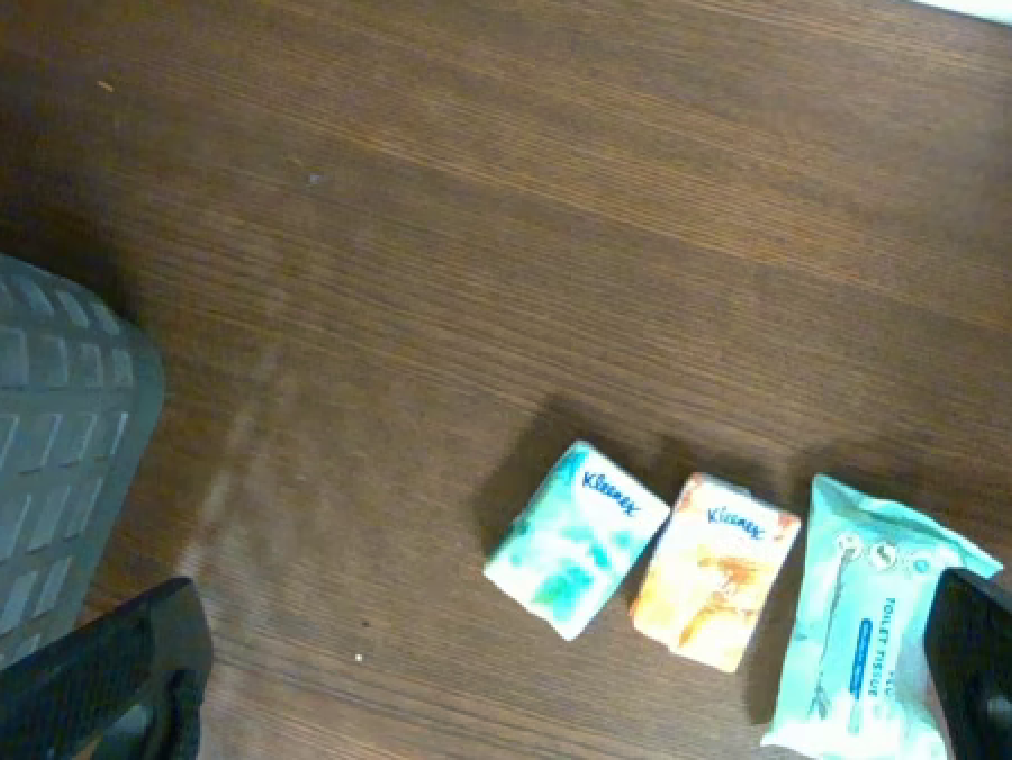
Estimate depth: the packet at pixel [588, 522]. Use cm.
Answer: Approximately 32.7 cm.
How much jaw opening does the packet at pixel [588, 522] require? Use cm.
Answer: Approximately 5.2 cm.
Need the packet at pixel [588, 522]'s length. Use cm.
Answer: Approximately 7.5 cm.
